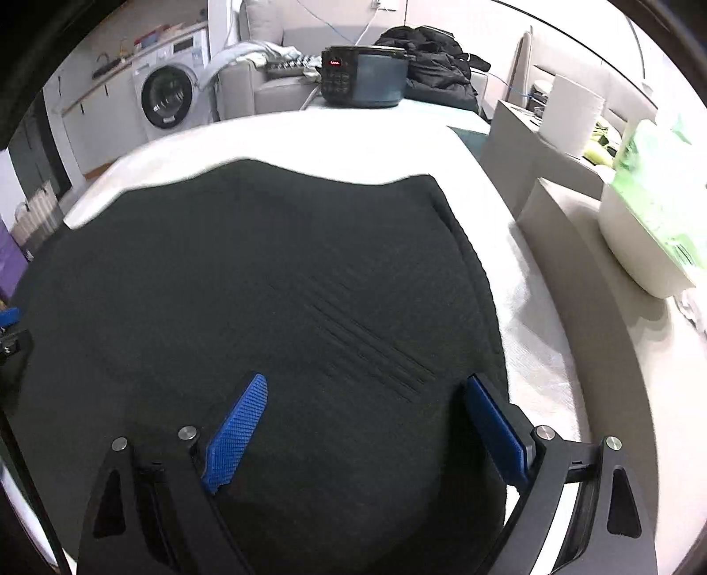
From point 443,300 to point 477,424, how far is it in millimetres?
80

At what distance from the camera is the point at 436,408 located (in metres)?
0.124

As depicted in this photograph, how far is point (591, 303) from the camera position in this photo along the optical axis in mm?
153

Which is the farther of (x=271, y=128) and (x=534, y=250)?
(x=271, y=128)

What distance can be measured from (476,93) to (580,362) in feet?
4.646

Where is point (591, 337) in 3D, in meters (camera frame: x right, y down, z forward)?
(0.174, 0.026, 0.151)

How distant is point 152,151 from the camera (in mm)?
394

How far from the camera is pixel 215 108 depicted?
1333 mm

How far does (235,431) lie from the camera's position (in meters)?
0.081

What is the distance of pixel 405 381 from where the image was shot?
0.132 metres

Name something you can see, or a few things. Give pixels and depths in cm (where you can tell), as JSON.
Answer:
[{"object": "red display", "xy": [335, 63]}, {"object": "garment", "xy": [265, 288], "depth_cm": 15.9}]

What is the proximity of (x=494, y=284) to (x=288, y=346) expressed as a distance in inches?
6.37

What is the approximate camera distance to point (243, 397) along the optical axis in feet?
0.302

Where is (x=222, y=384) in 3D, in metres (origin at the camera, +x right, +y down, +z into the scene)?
(-0.072, 0.042, 0.123)

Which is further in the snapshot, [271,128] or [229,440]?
[271,128]

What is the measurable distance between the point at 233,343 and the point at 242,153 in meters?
0.330

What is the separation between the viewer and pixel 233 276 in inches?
6.41

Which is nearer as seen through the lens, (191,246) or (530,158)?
(191,246)
